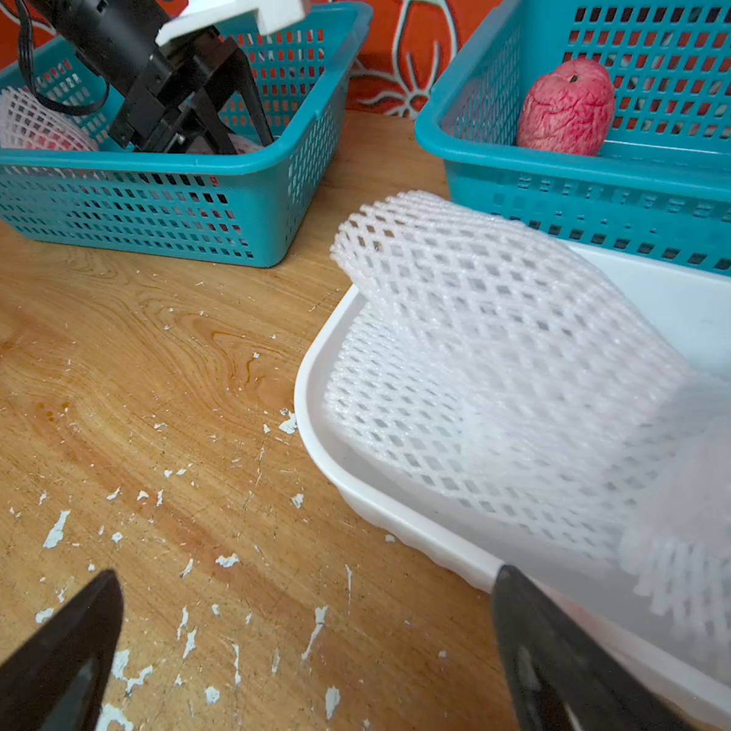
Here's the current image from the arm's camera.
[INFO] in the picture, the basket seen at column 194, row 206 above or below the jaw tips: Above.
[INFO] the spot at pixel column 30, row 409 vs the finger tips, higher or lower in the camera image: Higher.
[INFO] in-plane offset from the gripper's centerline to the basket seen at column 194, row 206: Left 8.4 cm, up 4.7 cm.
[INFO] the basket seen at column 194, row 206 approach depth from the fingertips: 23.9 cm.
